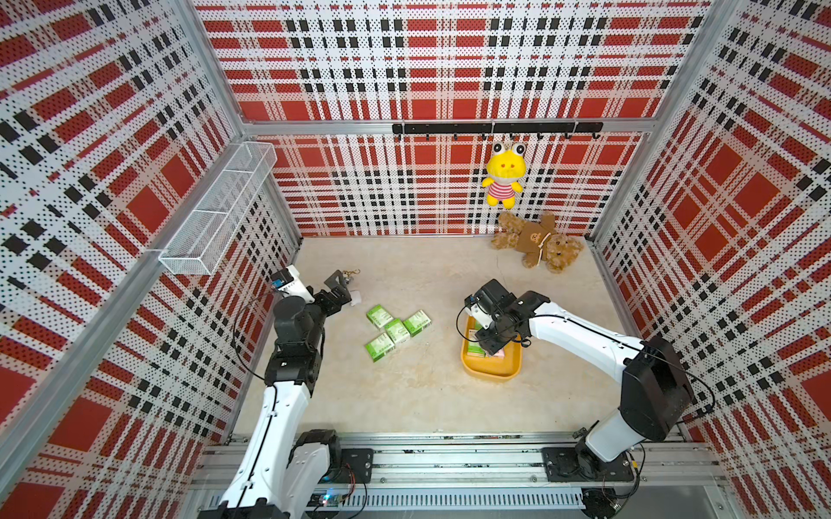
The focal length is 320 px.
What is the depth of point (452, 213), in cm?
122.5
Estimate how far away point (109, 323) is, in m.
0.521
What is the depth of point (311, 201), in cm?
115.8
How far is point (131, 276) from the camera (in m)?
0.581
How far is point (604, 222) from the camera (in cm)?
118.2
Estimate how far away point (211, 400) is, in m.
0.806
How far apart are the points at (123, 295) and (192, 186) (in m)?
0.310
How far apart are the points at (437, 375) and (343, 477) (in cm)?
32.9
